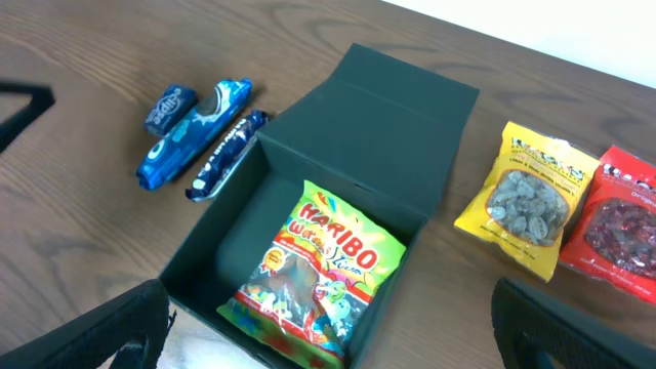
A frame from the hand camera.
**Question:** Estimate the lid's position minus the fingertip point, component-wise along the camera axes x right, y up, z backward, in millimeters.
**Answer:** (66, 111, -327)

